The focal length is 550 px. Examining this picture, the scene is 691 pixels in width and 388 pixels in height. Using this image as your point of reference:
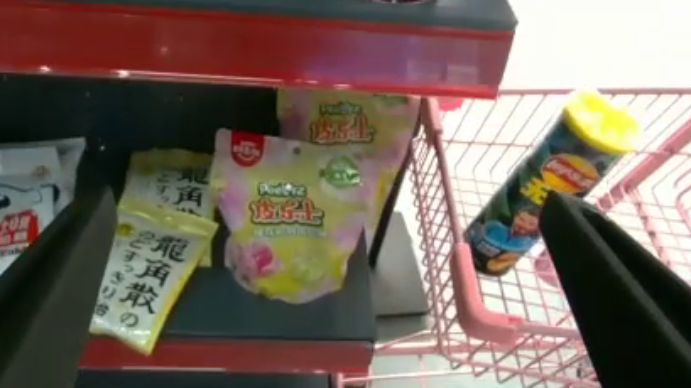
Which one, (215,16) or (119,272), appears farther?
(119,272)

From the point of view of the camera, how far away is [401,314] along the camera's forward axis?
125.7 centimetres

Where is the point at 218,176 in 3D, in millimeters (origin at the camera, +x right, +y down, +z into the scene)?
(-135, -18, 579)

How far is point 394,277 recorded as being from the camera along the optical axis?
130.7cm

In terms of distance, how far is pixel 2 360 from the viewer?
67 millimetres

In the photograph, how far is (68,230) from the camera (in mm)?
92

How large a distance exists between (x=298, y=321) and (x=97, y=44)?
428 millimetres

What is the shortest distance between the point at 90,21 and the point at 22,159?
0.457 meters

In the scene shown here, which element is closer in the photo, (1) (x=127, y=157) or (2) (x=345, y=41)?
(2) (x=345, y=41)

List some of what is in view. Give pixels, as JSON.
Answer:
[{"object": "pink wire cart", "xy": [674, 93]}]

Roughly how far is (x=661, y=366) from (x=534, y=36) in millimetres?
2362

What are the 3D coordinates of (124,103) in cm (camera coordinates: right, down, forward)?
(-29.2, -11.9, 71.2)

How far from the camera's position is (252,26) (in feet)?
1.028

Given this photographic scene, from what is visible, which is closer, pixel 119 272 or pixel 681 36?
pixel 119 272

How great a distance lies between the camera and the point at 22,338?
71mm

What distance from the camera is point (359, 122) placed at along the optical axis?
68.2cm

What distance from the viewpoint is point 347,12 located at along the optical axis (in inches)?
12.63

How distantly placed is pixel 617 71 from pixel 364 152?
1.825m
